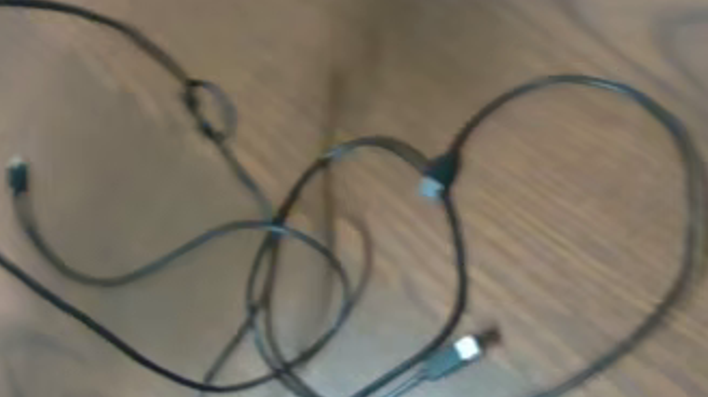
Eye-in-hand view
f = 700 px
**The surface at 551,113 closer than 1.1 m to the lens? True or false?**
true

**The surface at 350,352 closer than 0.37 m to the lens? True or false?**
false

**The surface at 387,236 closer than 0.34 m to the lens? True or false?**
false

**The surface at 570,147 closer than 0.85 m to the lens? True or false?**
true

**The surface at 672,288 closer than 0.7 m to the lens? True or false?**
true

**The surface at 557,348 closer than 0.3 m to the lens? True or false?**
false

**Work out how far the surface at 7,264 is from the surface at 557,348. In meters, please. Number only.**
0.457

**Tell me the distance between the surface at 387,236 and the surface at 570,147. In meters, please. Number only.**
0.139

